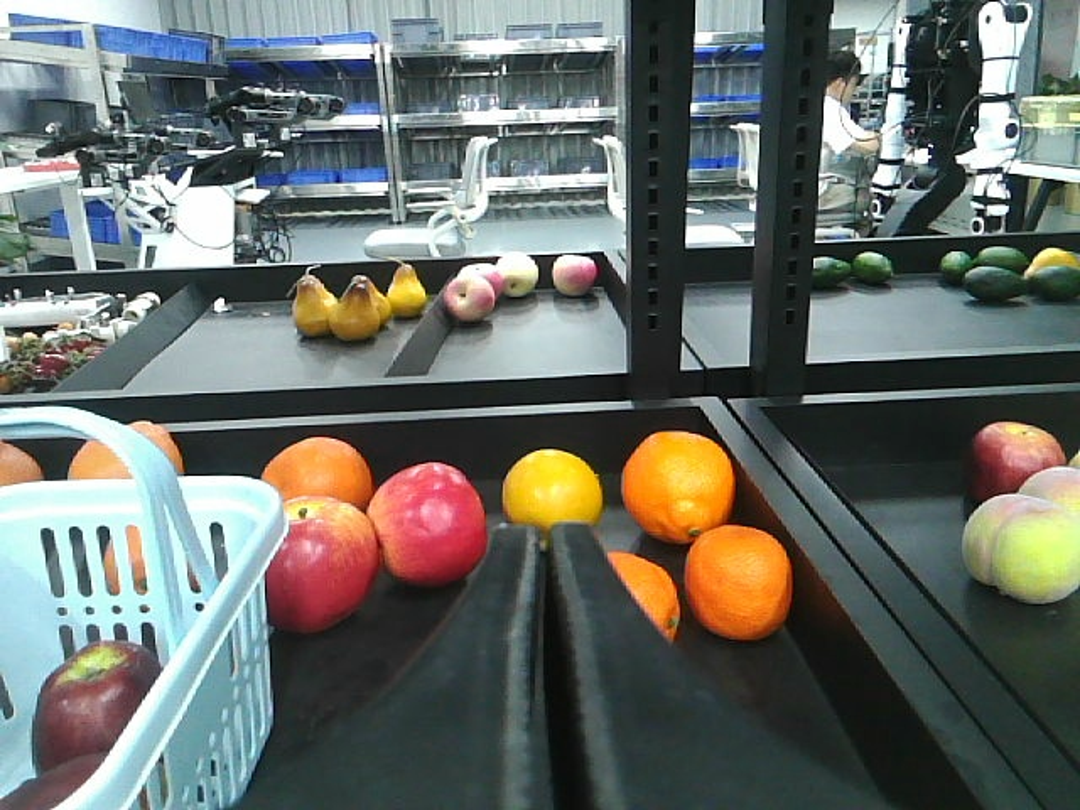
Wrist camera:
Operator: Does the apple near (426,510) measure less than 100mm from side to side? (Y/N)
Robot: Y
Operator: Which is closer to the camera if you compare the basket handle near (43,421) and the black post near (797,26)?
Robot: It's the basket handle.
